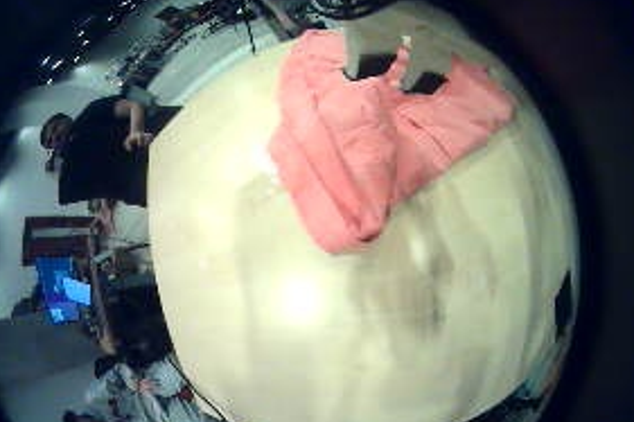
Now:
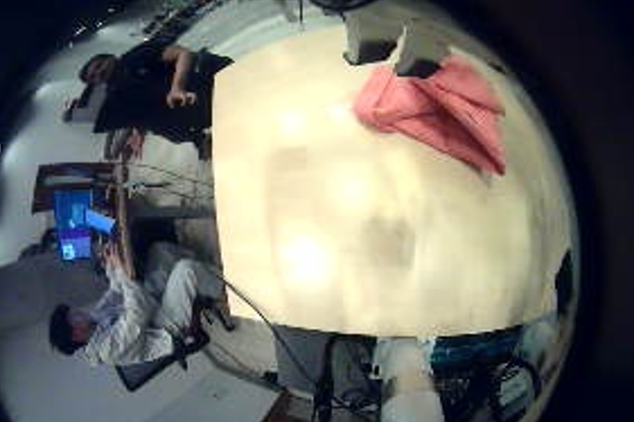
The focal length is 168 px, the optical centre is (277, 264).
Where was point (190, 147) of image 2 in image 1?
hidden
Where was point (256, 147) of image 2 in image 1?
[185, 250]
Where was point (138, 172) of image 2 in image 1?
[121, 226]
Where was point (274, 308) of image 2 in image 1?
[238, 416]
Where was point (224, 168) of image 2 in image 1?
[163, 269]
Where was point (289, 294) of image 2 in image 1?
[249, 409]
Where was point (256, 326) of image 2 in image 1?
hidden
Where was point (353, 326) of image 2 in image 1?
out of view
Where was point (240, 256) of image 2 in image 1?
[194, 365]
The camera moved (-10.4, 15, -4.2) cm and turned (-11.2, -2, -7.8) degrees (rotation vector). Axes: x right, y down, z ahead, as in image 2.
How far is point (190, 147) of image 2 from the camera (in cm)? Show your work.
In image 1: hidden, so can't triangulate
Estimated depth ≈ 150.1 cm
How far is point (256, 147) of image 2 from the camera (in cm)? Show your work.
In image 1: (185, 250)
Lens distortion: too large to triangulate
Estimated depth ≈ 32.0 cm
